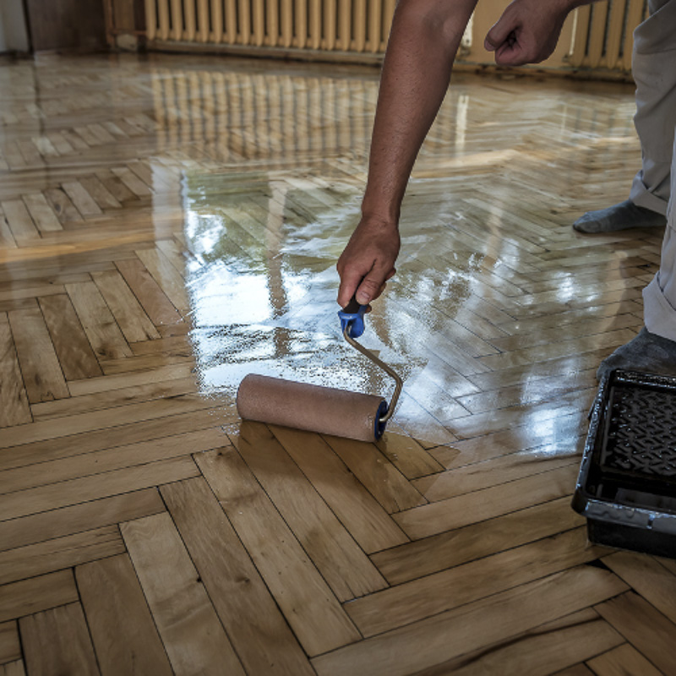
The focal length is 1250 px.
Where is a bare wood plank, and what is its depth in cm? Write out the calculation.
Location: (469, 581)
Opposite edges: (352, 619), (596, 548)
Span in pixels = sqrt((596 - 352)^2 + (619 - 548)^2) = 254 px
Actual span: about 29.3 cm
Distance from the camera = focal length * actual span / span in pixels = 1250 * 29.3 / 254 = 144.2 cm
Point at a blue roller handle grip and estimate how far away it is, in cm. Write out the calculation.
Location: (352, 318)
Opposite edges: (352, 296), (353, 337)
Span in pixels = sqrt((353 - 352)^2 + (337 - 296)^2) = 41 px
Actual span: about 5.2 cm
Distance from the camera = focal length * actual span / span in pixels = 1250 * 5.2 / 41 = 158.5 cm
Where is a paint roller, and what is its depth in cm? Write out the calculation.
Location: (319, 397)
Opposite edges: (238, 411), (400, 382)
Span in pixels = sqrt((400 - 238)^2 + (411 - 382)^2) = 165 px
Actual span: about 22.2 cm
Distance from the camera = focal length * actual span / span in pixels = 1250 * 22.2 / 165 = 168.2 cm
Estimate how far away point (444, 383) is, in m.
1.861
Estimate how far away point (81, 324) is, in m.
2.055
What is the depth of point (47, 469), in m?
1.632
